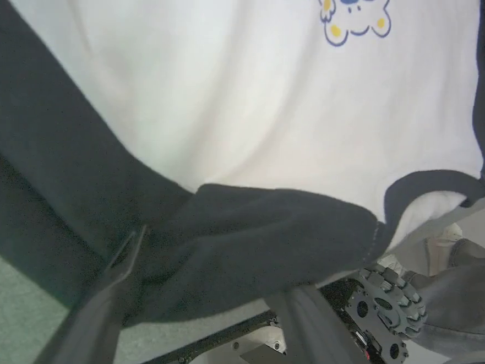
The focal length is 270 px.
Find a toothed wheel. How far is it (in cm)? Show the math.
Location: (400, 307)
Endpoints: (376, 311), (411, 285)
Size in the image = sqrt((411 - 376)^2 + (311 - 285)^2) = 44 px
Actual size ≈ 6.2 cm
Distance from the camera = focal length * actual size / size in the image = 270 * 6.2 / 44 = 38.0 cm
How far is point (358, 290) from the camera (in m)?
0.386
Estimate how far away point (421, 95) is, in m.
0.168
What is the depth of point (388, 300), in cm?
39.0
